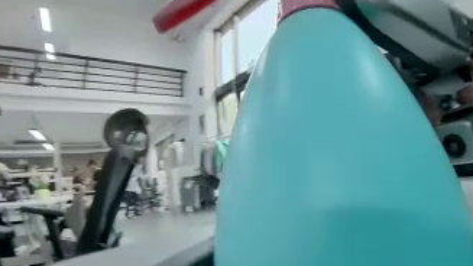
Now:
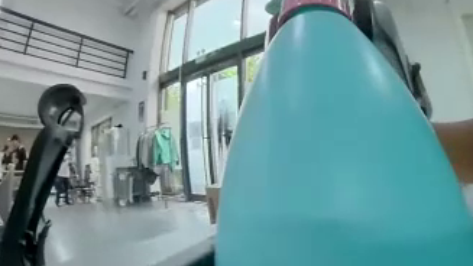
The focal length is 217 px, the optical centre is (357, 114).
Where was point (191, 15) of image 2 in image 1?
[236, 30]
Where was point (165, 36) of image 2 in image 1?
[215, 53]
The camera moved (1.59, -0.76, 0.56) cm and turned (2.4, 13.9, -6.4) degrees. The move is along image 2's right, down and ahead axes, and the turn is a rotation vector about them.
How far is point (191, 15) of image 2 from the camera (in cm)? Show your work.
Same point in image 1: (236, 30)
Lens distortion: too large to triangulate
Depth: about 424.1 cm
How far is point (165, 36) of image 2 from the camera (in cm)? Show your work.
Same point in image 1: (215, 53)
Lens distortion: too large to triangulate
Depth: about 431.0 cm
